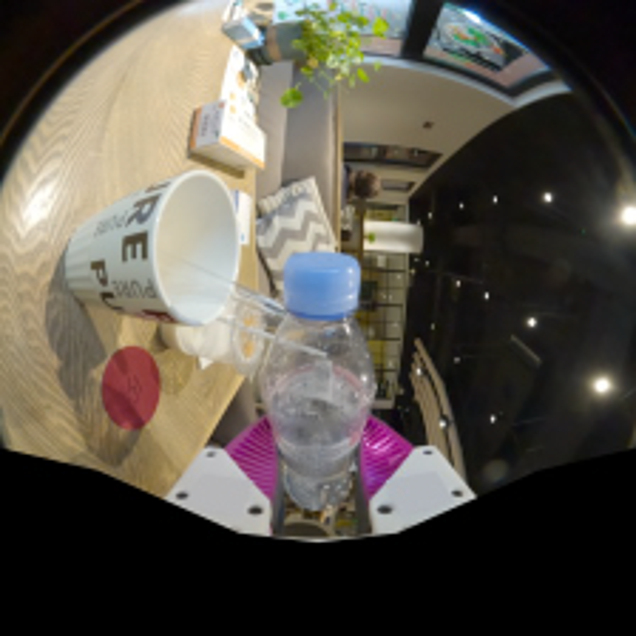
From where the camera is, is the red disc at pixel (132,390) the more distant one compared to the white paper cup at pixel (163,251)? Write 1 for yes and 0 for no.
1
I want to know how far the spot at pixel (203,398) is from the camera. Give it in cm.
33.8 cm
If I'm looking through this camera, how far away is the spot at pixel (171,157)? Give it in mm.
207 mm
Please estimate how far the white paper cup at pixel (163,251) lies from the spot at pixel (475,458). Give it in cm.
400.4 cm
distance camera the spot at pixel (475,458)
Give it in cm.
258.7 cm
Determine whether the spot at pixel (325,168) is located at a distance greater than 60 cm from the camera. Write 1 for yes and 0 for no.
1
